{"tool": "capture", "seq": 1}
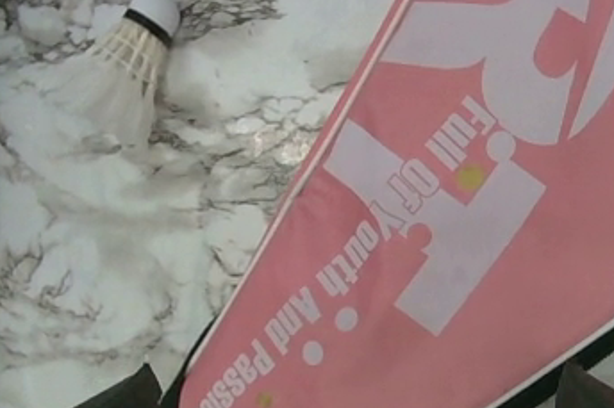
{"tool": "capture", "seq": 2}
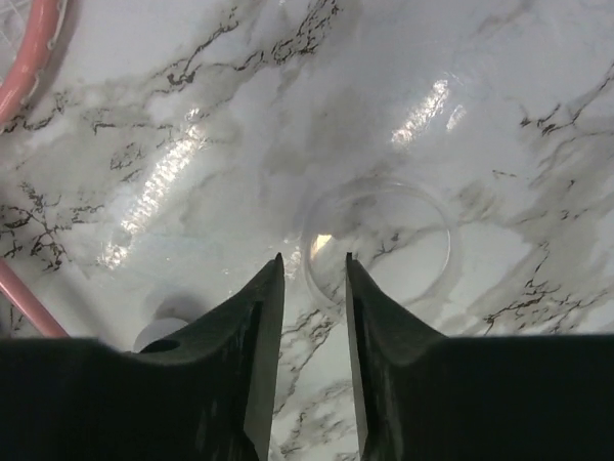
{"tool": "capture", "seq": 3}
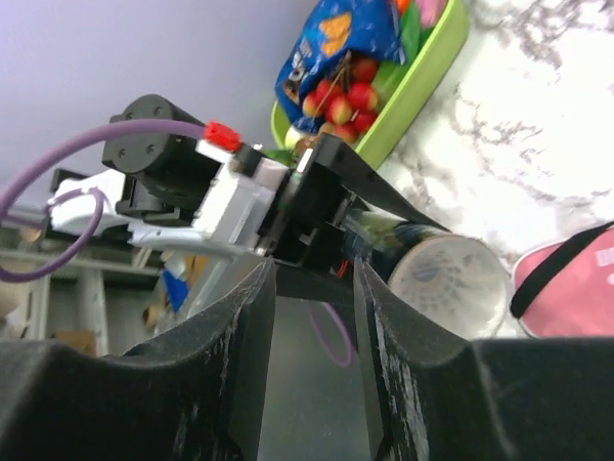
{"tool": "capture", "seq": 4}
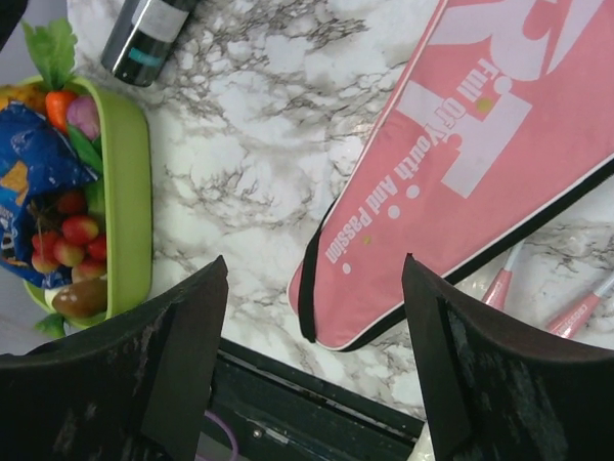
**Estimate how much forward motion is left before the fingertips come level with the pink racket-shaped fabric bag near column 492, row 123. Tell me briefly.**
About 167 millimetres.

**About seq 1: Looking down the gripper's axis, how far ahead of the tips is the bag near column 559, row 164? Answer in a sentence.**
It's 146 millimetres.

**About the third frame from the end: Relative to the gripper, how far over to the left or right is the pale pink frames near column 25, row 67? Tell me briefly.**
About 88 millimetres left, I think.

